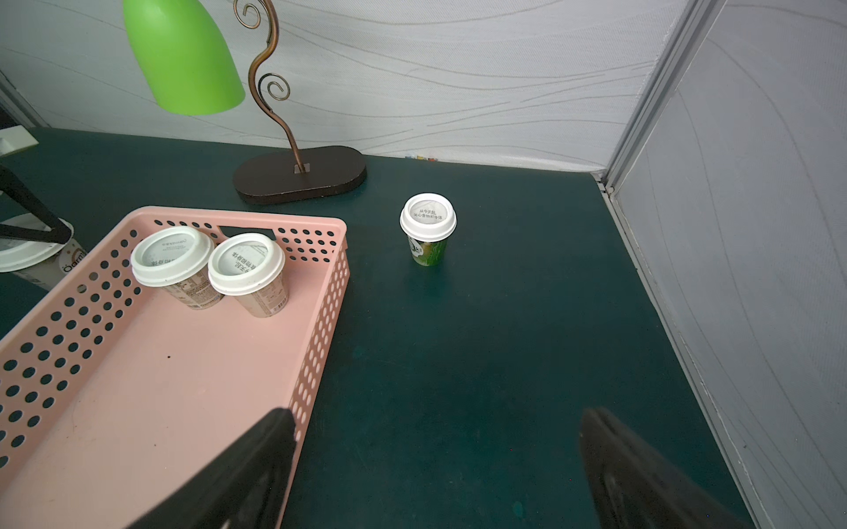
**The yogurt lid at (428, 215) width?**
The yogurt lid at (428, 215): about 70mm.

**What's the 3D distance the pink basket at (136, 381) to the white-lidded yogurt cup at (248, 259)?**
Around 159mm, point to point.

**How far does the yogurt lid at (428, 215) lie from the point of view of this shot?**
Depth: 385mm.

